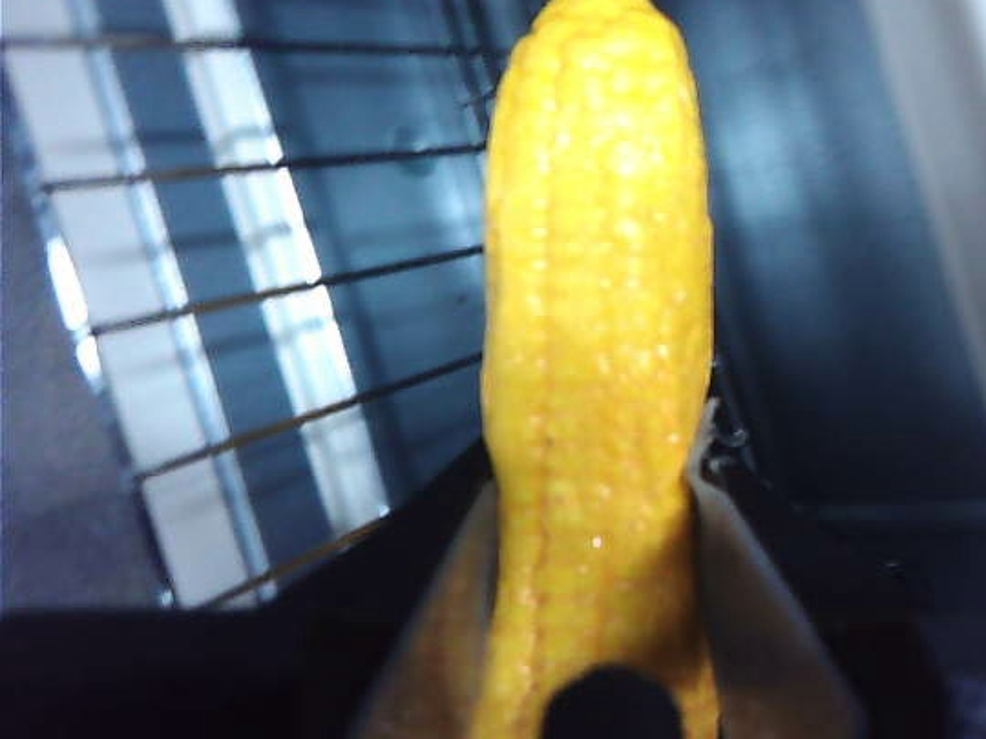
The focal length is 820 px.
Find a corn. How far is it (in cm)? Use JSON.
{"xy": [597, 223], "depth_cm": 10.9}
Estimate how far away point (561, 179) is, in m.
0.109
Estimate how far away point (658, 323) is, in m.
0.110
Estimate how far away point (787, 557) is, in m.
0.091
